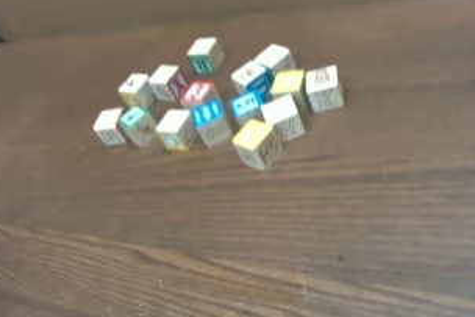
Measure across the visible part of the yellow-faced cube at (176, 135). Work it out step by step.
Actual size: about 4.2 cm
Edges: (176, 110), (176, 150)
Size in the image = 150 - 110 = 40 px
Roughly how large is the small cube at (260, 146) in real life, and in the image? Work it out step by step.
Actual size: about 4.2 cm
Edges: (242, 128), (274, 160)
Size in the image = sqrt((274 - 242)^2 + (160 - 128)^2) = 45 px
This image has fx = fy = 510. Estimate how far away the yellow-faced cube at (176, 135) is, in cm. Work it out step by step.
Distance = focal length * actual size / size in the image = 510 * 4.2 / 40 = 53.5 cm
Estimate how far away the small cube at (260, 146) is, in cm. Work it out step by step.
Distance = focal length * actual size / size in the image = 510 * 4.2 / 45 = 47.6 cm
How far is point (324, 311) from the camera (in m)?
0.356
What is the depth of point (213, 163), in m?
0.506
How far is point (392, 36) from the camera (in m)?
0.542
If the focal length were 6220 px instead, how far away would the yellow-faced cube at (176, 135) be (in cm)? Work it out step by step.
Distance = focal length * actual size / size in the image = 6220 * 4.2 / 40 = 653.1 cm
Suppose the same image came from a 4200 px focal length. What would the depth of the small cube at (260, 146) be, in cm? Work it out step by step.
Distance = focal length * actual size / size in the image = 4200 * 4.2 / 45 = 392.0 cm
